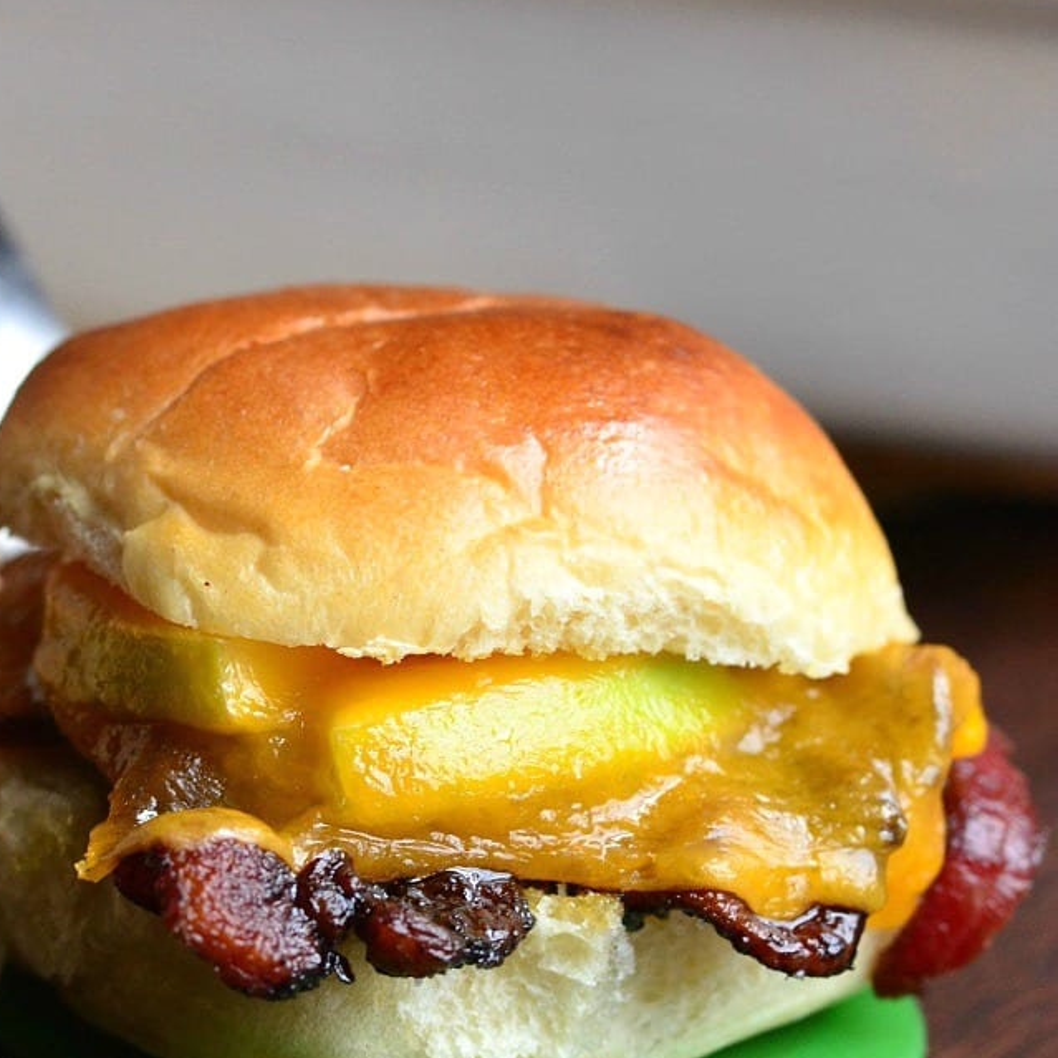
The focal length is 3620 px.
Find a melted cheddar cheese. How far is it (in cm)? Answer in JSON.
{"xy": [515, 762], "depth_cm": 26.9}
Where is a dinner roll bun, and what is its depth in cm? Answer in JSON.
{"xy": [318, 1033], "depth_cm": 27.0}
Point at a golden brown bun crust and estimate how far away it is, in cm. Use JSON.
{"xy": [444, 484], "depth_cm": 27.1}
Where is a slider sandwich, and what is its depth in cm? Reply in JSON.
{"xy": [439, 709], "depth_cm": 26.8}
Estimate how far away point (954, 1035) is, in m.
0.299
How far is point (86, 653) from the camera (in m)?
0.279
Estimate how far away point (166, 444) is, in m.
0.277
